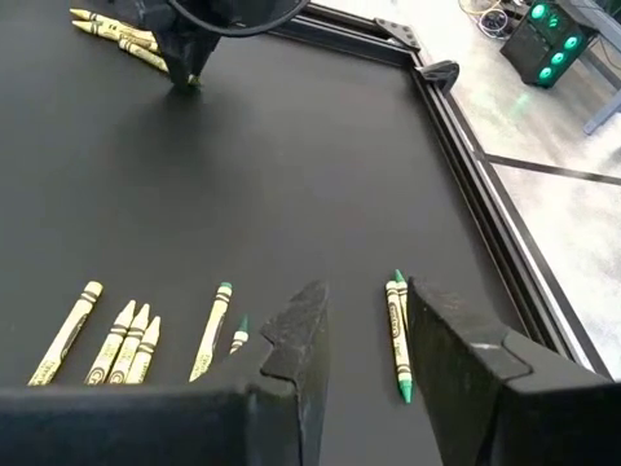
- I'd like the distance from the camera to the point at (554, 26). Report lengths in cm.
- about 281.0 cm
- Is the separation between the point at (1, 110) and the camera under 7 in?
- no
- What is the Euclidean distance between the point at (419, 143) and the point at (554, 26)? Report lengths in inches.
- about 122.1 in
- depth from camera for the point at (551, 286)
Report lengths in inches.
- about 67.7 in
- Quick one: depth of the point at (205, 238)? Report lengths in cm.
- about 30.8 cm
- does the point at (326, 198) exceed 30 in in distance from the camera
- no
